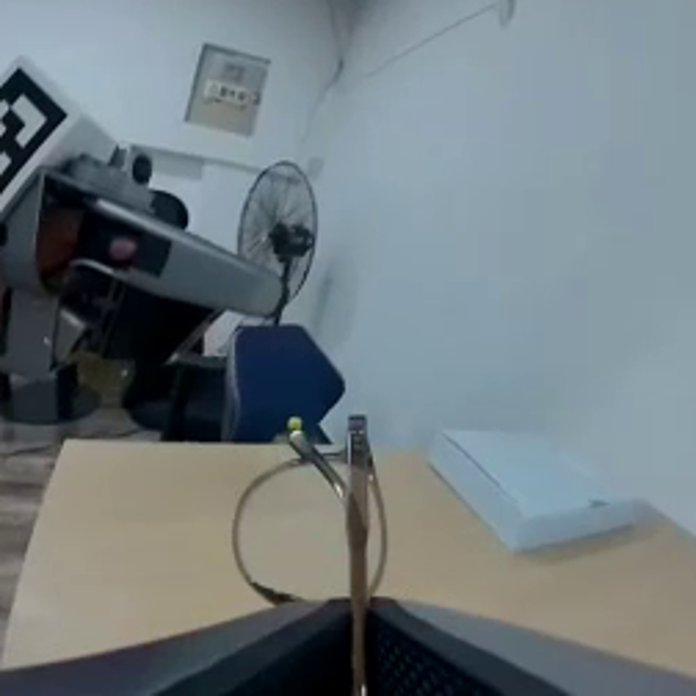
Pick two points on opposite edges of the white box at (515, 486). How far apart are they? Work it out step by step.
Actual size ≈ 31.6 cm
Endpoints: (434, 434), (595, 537)
Size in the image = √((595 - 434)² + (537 - 434)²) = 191 px
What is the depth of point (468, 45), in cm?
127.7
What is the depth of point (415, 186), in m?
1.57
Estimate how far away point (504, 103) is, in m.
1.14
